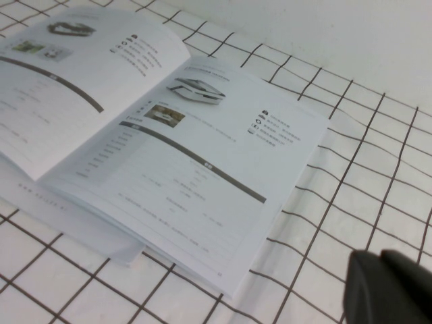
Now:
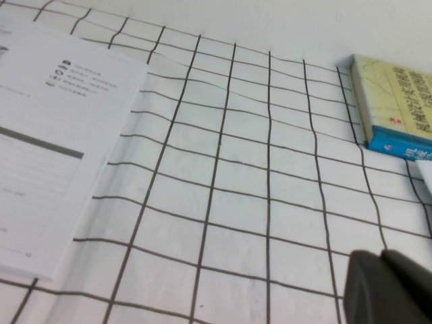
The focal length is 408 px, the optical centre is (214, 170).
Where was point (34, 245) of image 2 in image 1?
[223, 267]
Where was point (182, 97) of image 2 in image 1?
[354, 158]
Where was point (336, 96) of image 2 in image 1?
out of view
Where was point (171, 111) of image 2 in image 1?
[342, 170]
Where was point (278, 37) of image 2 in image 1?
out of view
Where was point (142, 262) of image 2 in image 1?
[297, 306]
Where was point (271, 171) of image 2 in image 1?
[423, 252]
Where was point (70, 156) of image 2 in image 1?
[256, 199]
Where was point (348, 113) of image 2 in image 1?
out of view
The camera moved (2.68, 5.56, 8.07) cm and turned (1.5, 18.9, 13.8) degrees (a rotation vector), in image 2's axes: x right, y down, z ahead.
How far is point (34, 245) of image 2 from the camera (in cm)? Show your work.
In image 1: (223, 267)
Lens distortion: small
Without the rotation = (223, 267) rotated by (-1.5, -18.9, -13.8) degrees = (111, 294)
Shift in x = 111 − 34 = 77 px
Pixels from centre = 111 − 214 = -103 px
Depth = (focal length × move right − pixels from centre × move ahead) / shift = (408 × 2.68 − (-103) × 8.07) / 77 = (1093.44 − (-831.21)) / 77 = 1924.65 / 77 = 25.0 cm
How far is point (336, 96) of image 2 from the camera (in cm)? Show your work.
In image 1: out of view, so can't triangulate
Estimated depth ≈ 49.4 cm
